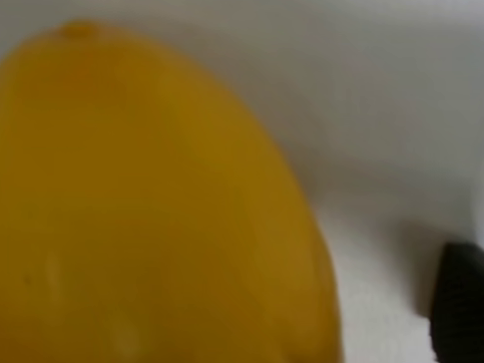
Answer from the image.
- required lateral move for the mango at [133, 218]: left
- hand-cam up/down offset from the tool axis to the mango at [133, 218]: 3.4 centimetres up
